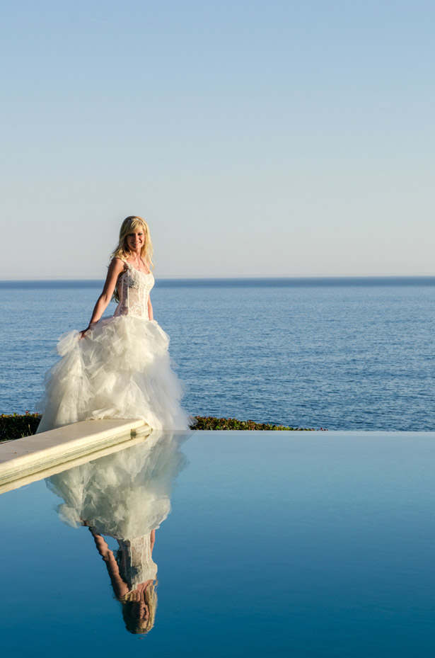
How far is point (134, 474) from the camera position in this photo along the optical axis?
17.6ft

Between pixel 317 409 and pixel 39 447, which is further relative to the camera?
pixel 317 409

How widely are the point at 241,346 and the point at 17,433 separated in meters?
47.7

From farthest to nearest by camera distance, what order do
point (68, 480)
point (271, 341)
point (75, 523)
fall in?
1. point (271, 341)
2. point (68, 480)
3. point (75, 523)

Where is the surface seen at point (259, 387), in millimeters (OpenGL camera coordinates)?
(2498, -3415, -39500)

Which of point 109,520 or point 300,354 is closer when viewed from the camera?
point 109,520

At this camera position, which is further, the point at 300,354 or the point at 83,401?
the point at 300,354

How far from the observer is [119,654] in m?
2.62

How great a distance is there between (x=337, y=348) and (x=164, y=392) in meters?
50.5

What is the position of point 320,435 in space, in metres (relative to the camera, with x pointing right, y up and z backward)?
(1.07, -1.11, -7.03)

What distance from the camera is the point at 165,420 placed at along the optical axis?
759 cm

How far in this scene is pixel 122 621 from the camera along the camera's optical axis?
2.88 m

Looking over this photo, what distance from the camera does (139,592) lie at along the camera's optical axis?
124 inches

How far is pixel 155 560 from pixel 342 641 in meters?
1.15

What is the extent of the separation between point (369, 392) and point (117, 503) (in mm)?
34780

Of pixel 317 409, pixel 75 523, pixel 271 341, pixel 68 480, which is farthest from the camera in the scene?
pixel 271 341

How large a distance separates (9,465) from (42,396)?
237 cm

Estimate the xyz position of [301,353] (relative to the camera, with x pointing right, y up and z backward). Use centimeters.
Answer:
(684, -201, -5456)

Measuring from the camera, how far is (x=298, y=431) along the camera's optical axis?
753 centimetres

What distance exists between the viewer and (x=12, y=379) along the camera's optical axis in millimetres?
41656

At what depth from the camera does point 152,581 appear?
326 centimetres

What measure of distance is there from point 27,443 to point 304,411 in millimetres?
27969

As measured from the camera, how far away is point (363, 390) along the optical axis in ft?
127
